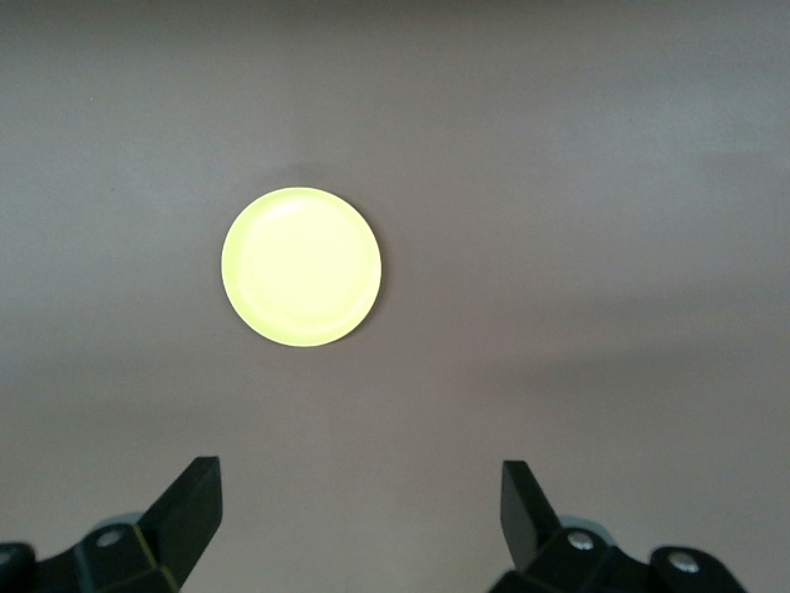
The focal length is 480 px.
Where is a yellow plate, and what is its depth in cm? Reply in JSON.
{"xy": [300, 252], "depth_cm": 56.3}
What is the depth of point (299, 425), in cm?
59.7
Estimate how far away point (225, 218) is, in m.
0.562
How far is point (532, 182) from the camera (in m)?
0.554
